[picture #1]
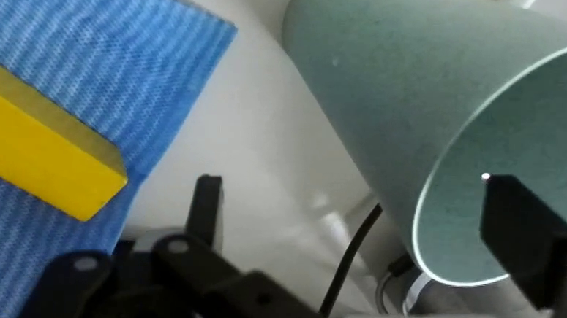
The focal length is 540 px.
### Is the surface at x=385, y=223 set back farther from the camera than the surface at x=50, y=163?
Yes

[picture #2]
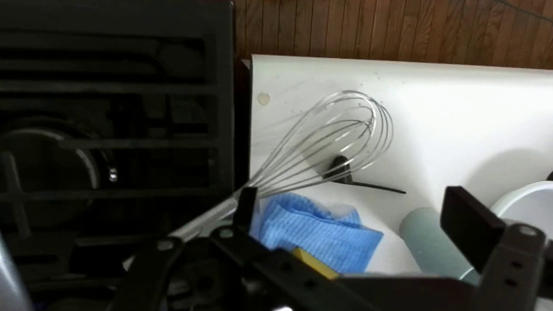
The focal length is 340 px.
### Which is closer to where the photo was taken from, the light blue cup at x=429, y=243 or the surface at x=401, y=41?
The light blue cup at x=429, y=243 is closer.

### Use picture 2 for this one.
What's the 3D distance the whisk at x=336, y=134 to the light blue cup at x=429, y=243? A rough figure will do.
About 6 inches apart.

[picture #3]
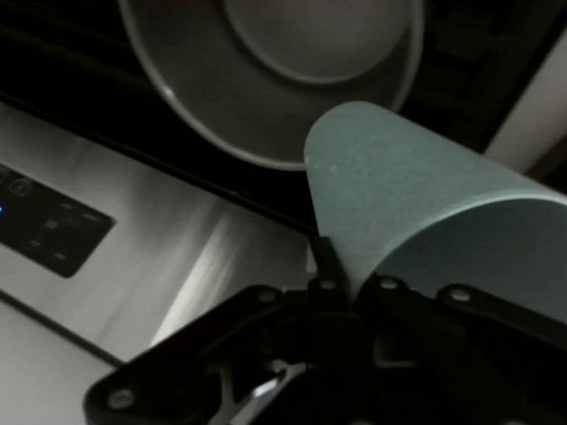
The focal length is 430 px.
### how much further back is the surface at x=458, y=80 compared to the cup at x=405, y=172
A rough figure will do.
The surface at x=458, y=80 sits 7 inches further back.

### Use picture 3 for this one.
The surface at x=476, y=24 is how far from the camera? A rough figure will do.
I'd estimate 12 inches.

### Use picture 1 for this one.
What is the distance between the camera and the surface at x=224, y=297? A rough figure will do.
I'd estimate 4 inches.

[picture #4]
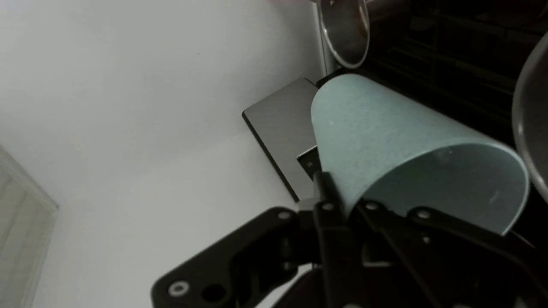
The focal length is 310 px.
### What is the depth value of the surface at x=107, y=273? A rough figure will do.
Somewhere near 27 inches.

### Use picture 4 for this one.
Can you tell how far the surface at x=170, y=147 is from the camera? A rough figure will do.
Around 35 inches.

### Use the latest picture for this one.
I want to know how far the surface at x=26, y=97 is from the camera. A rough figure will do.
The depth is 27 inches.

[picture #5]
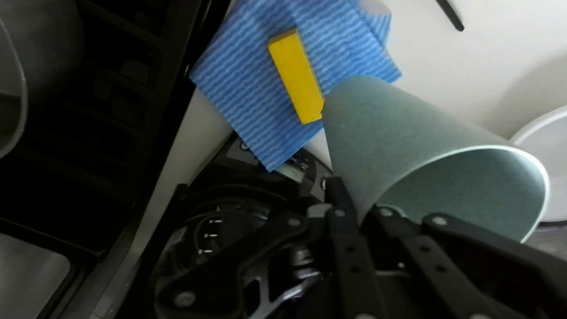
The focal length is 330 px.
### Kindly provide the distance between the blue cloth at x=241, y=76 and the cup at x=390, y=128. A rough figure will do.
About 8 inches apart.

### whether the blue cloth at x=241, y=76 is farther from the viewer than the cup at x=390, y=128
Yes

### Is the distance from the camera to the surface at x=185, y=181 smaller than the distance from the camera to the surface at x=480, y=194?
No

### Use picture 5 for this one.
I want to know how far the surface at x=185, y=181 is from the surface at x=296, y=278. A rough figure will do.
Close to 13 inches.

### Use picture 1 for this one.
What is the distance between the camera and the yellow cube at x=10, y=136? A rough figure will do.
Depth: 7 inches.

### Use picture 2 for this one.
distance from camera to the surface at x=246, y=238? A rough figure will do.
About 4 inches from the camera.

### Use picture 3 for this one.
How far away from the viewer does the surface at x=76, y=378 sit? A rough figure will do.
The camera is 14 inches from the surface at x=76, y=378.

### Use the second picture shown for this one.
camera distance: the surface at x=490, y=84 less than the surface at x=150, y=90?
No

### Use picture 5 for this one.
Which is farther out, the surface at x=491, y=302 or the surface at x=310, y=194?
That's the surface at x=310, y=194.

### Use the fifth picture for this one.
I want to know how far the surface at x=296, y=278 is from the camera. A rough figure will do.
It's about 5 inches away.

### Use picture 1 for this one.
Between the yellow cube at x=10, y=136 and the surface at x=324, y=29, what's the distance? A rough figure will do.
Close to 5 inches.

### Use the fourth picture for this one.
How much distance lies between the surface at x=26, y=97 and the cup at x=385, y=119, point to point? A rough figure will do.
Close to 32 inches.

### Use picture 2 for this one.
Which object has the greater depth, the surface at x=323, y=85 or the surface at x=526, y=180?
The surface at x=526, y=180 is the more distant one.

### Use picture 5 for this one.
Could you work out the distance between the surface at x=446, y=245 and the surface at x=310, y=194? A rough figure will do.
I'd say 9 inches.

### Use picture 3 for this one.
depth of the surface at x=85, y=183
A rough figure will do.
Its depth is about 17 inches.

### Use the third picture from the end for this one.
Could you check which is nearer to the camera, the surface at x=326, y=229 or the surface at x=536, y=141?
The surface at x=326, y=229, I think.

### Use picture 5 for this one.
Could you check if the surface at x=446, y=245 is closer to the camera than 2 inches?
No

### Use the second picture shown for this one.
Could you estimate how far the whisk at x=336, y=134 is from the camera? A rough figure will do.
About 15 inches from the camera.

